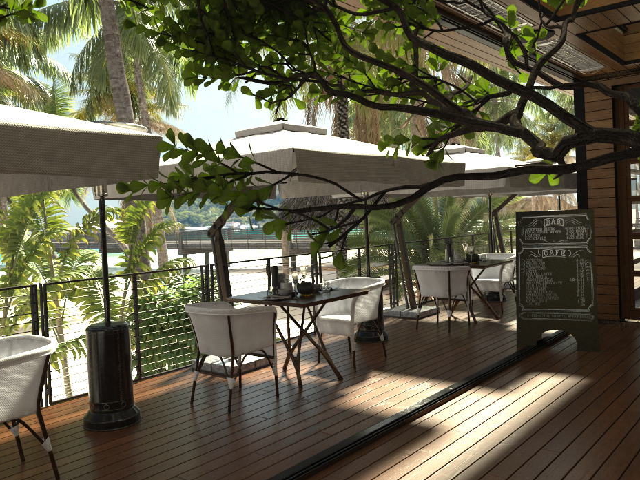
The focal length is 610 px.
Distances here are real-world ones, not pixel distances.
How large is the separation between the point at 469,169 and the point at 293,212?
6217 mm

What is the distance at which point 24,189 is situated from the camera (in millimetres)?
3980

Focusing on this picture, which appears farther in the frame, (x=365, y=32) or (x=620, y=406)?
(x=620, y=406)

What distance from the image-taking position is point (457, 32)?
16.8 feet

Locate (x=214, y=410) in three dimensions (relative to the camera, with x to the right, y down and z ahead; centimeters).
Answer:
(-80, 129, 466)

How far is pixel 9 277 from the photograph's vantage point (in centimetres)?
913

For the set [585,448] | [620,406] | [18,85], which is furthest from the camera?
[18,85]

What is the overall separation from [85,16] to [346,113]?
262 inches

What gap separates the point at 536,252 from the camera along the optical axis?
644cm

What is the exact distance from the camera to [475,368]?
220 inches

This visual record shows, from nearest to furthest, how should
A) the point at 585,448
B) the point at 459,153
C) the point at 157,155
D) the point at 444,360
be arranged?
the point at 157,155, the point at 585,448, the point at 444,360, the point at 459,153

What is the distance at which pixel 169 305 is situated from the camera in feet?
37.7

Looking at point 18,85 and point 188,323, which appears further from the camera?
point 18,85

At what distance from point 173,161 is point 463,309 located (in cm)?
549

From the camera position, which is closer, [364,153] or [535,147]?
[535,147]

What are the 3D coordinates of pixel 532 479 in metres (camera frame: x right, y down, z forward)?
(1.12, 1.27, 3.27)

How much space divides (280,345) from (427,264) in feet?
7.68

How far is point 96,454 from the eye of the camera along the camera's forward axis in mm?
3843

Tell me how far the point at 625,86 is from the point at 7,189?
6773 mm

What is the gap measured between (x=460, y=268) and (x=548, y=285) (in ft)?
3.91

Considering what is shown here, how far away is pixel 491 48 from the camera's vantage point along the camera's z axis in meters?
5.86

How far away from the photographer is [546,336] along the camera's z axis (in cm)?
667

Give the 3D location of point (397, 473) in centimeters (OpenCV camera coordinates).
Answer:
(43, 129, 341)
